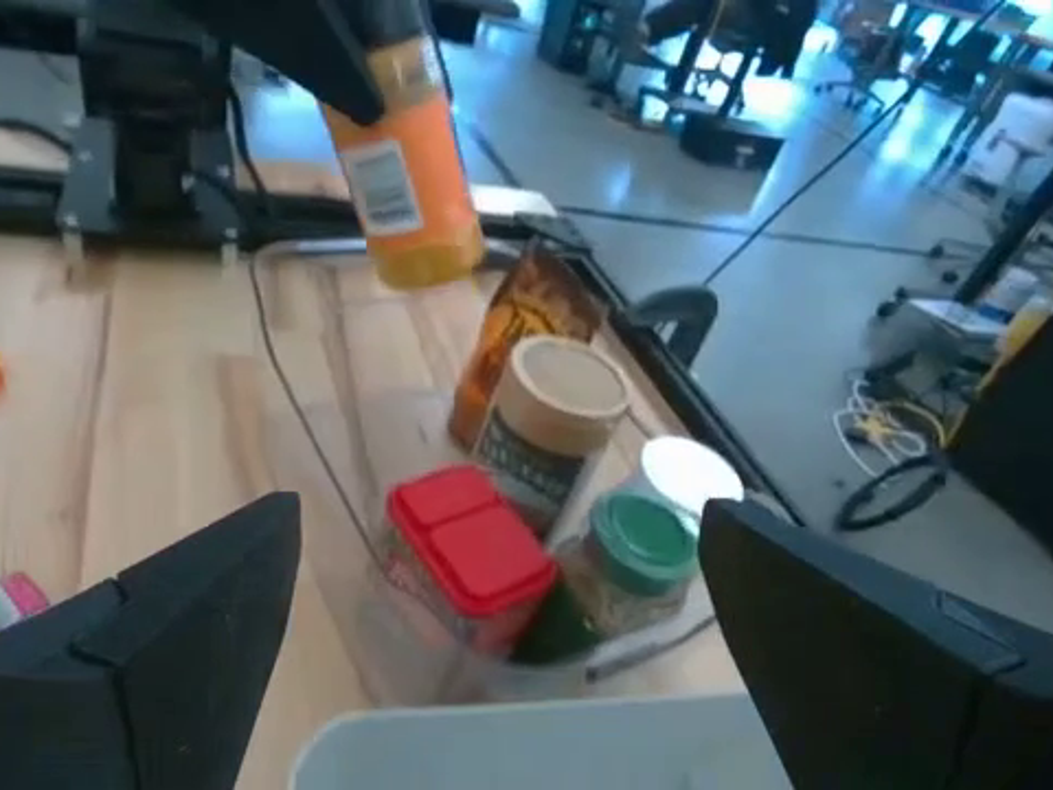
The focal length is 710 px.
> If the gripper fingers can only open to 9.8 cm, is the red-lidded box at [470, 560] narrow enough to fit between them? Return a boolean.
True
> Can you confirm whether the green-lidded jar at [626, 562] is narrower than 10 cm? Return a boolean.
True
